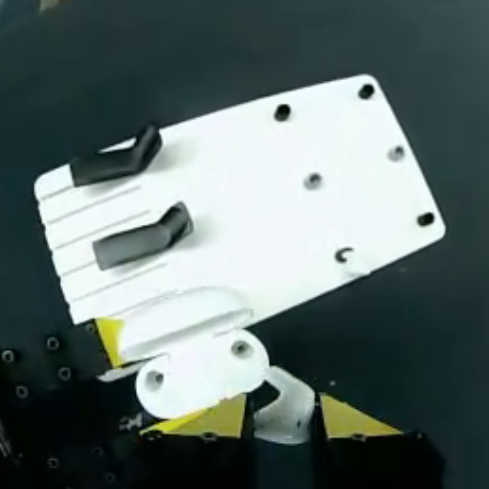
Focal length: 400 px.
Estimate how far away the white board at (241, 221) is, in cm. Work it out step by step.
Real size ≈ 15.9 cm
Edge pixels: (206, 115), (272, 315)
Size in the image = √((272 - 206)² + (315 - 115)²) = 211 px
Depth = focal length × real size / size in the image = 400 × 15.9 / 211 = 30.1 cm
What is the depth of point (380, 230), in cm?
31.0
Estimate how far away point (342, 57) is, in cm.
33.7
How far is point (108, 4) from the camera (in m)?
0.298
